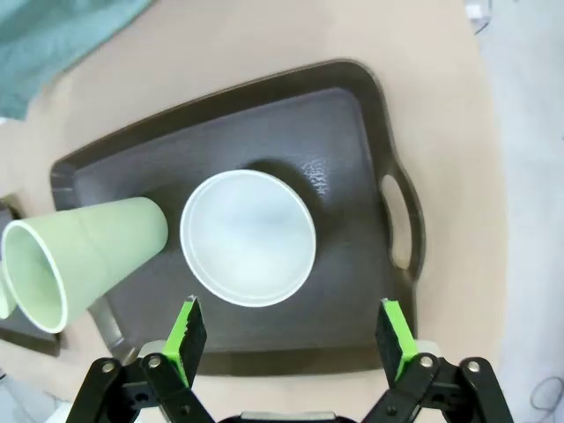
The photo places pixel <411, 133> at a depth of 26.1 centimeters.
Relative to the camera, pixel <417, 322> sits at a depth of 30.1 centimeters.
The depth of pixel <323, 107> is 27.0 centimeters.
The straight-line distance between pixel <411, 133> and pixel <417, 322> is 18.8 centimeters.
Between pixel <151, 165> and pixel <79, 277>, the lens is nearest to pixel <79, 277>.
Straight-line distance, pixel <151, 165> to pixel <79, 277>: 16.0 centimeters.
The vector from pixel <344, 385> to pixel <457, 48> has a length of 37.6 centimeters.
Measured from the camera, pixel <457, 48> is 23.2 centimeters away.
